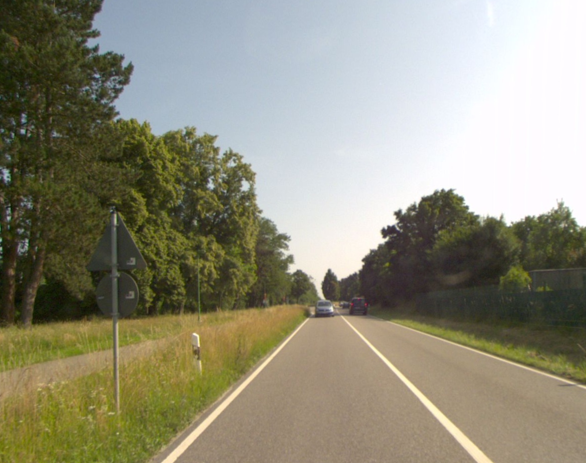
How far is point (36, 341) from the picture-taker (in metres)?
14.8

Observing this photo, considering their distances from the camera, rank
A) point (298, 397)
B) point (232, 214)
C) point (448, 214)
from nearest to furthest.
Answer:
point (298, 397) → point (232, 214) → point (448, 214)

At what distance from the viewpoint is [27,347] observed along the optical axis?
46.5ft

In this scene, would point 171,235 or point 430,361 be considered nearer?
point 430,361

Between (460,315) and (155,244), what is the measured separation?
25.7 m

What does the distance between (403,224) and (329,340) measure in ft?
126

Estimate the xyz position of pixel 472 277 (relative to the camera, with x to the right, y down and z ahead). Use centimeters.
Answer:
(1577, 395, 3837)

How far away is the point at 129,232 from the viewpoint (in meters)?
38.0

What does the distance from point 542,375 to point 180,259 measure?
37.1 metres

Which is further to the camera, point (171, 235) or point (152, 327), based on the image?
point (171, 235)

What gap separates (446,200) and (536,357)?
140ft

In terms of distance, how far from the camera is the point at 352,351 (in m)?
14.1

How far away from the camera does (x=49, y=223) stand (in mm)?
22477

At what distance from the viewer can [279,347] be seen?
16.2 meters

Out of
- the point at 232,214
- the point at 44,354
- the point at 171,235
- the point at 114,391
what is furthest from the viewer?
the point at 232,214

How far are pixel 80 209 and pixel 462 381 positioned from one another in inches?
783

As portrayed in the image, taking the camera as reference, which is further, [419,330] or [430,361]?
[419,330]

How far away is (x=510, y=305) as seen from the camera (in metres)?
18.1

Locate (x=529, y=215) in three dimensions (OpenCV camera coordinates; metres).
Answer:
(21.99, -1.44, 41.08)

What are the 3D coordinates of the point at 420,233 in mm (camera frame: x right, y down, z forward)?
(15113, 261, 52783)

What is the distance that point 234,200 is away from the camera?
47.7 m

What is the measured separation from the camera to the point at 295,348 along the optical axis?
15.8 m

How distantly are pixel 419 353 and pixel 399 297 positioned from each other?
47.9m
